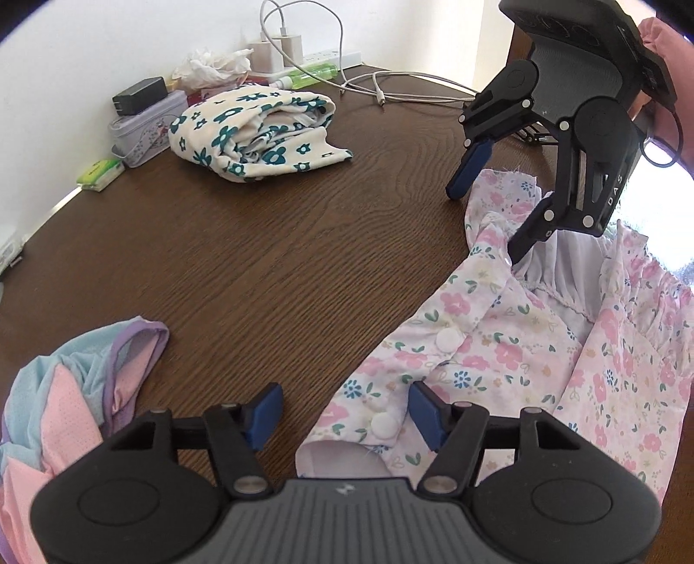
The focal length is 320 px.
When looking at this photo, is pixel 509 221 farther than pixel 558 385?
Yes

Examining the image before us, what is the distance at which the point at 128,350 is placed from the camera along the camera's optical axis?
16.9cm

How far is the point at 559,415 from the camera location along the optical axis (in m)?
0.138

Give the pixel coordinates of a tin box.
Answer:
(143, 126)

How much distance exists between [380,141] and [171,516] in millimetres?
345

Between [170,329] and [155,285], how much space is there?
46 millimetres

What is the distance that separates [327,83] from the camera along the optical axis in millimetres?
388

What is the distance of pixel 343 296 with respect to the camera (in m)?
0.202

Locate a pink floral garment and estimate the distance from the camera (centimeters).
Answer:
(499, 347), 17.0 centimeters

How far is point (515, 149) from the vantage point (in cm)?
31.1

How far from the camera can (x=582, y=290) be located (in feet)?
0.610

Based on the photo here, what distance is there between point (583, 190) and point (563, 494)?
0.563 feet

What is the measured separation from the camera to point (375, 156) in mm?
287

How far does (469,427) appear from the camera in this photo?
8.4 centimetres

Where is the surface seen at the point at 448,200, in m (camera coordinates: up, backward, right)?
(0.096, -0.252, 0.086)

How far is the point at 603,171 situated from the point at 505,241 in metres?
0.083

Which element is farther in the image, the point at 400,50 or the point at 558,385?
the point at 400,50

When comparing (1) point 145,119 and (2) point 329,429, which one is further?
(1) point 145,119

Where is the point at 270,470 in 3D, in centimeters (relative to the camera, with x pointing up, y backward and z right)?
(-8.0, -14.7, -3.8)

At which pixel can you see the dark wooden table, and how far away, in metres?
(260, 269), 0.215 metres
